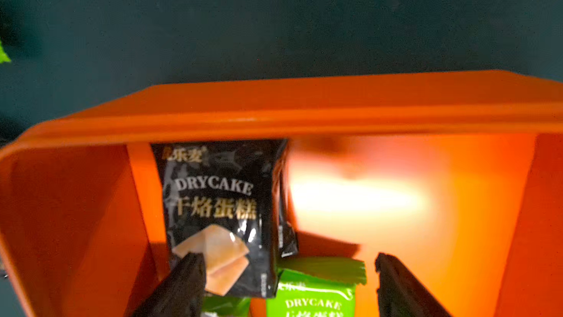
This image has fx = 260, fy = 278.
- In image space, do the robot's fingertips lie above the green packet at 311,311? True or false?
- True.
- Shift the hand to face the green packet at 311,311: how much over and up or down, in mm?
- Move the gripper 9 mm right and 39 mm down.
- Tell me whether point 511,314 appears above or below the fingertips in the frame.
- In the frame, point 511,314 is below the fingertips.
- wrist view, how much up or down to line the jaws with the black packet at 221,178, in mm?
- Roughly 31 mm up.
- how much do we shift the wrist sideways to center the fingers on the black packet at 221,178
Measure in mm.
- 25 mm left or so.
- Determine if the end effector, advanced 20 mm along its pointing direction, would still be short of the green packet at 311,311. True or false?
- False
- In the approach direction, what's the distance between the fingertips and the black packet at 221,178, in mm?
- Around 12 mm forward.
